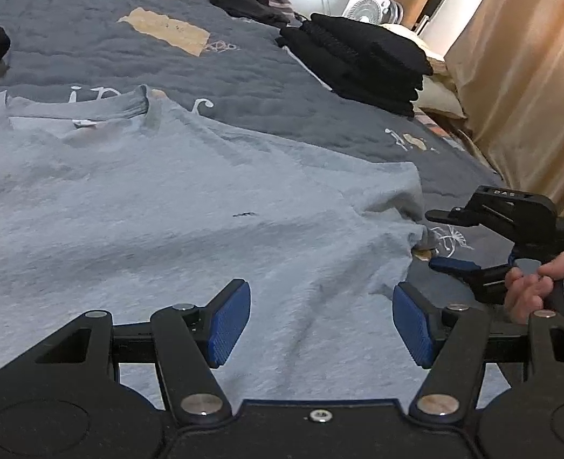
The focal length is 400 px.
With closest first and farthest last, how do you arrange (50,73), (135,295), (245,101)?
(135,295) → (50,73) → (245,101)

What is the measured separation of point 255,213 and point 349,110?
0.494 metres

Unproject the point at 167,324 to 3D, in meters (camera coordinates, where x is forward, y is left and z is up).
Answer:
(0.096, 0.028, -0.024)

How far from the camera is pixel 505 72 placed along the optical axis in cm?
139.2

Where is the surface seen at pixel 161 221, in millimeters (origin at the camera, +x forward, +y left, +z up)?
(291, 90, 5)

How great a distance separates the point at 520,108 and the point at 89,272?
1.674 m

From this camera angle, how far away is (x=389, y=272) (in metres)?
0.346

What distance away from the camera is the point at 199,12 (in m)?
0.962

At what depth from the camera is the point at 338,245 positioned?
0.339 meters

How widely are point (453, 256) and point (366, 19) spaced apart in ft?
5.399

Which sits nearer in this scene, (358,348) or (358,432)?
(358,432)

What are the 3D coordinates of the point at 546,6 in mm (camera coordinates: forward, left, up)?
(1191, -1066, 893)

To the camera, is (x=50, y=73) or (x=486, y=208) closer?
(x=486, y=208)

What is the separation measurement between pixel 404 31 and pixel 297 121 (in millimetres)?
1399

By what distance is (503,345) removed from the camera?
87 mm

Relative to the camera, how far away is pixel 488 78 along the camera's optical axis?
1.443m

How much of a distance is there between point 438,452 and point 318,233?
0.988 feet

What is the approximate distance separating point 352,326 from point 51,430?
254mm

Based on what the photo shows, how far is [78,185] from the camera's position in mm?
279

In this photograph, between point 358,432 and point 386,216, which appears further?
point 386,216

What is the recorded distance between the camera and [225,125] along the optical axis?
1.599 feet

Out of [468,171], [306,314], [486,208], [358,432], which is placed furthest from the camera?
[468,171]

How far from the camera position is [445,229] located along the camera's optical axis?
494mm
